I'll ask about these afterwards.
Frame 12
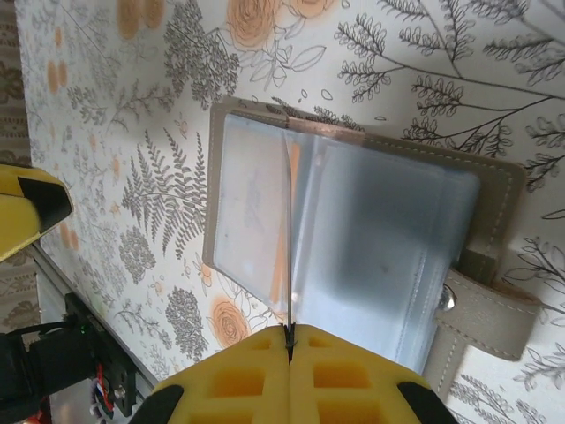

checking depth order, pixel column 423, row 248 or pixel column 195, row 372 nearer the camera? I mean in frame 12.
Pixel column 195, row 372.
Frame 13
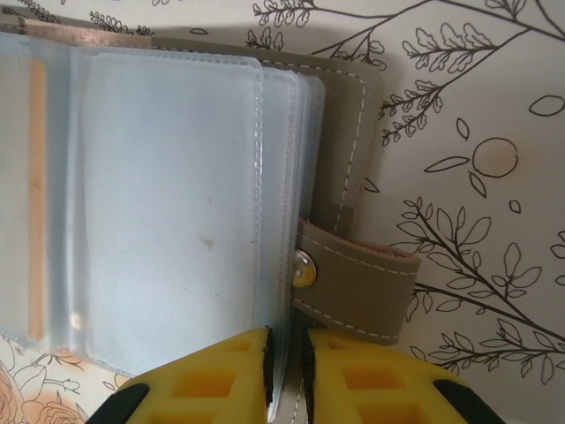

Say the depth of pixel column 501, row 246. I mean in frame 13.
0.078m.
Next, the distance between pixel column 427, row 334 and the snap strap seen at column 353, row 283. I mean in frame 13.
0.026m.
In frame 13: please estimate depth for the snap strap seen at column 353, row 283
0.079m.
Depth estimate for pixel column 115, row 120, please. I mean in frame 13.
0.088m.
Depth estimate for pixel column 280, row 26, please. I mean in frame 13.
0.083m.
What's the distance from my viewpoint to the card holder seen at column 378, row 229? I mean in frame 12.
0.134m.
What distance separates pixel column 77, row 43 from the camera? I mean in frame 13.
0.097m.
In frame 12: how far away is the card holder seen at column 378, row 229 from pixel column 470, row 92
0.057m.
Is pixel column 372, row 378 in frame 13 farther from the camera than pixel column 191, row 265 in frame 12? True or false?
False.
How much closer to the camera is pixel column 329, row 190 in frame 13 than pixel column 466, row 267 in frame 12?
0.040m.
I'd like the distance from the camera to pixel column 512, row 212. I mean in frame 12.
0.112m.
